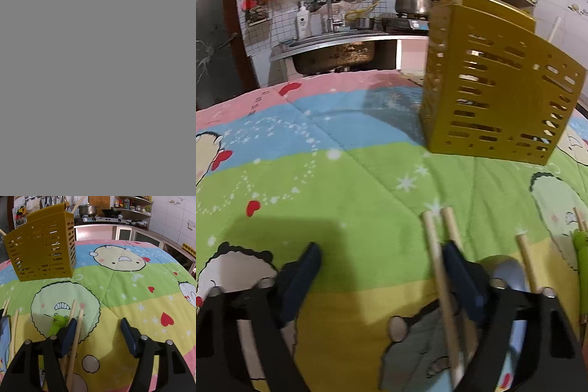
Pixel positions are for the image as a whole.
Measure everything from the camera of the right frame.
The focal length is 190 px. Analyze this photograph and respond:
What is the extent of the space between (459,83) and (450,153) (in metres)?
0.067

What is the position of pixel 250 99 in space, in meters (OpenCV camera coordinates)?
(-0.239, -0.166, 0.238)

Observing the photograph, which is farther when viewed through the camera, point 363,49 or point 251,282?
point 363,49

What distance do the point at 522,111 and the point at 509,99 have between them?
20mm

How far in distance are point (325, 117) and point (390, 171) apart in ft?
0.348

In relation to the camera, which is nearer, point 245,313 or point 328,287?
point 245,313

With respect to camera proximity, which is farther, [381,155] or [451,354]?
[381,155]

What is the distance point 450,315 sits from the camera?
0.093m

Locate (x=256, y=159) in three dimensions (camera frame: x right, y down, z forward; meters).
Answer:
(-0.131, -0.036, 0.154)

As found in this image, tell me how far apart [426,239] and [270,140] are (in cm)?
17.9

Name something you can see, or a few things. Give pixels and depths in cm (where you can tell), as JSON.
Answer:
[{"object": "green frog-handled utensil", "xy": [583, 271]}, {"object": "sink", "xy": [334, 53], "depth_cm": 72.2}, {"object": "yellow slotted utensil holder", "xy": [498, 104], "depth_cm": 13.0}, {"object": "blue spoon", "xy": [507, 271], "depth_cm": 9.6}, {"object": "bright cartoon quilt", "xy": [317, 182], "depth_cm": 14.2}]

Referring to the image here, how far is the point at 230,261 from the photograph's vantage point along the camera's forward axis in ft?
0.321

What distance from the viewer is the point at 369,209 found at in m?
0.132

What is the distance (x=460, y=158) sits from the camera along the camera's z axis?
0.552ft

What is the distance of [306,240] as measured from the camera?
116 mm

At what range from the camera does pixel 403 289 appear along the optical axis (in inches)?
4.04

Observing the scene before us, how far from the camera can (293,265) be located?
3.26 inches

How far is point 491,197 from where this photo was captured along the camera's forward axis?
141 mm
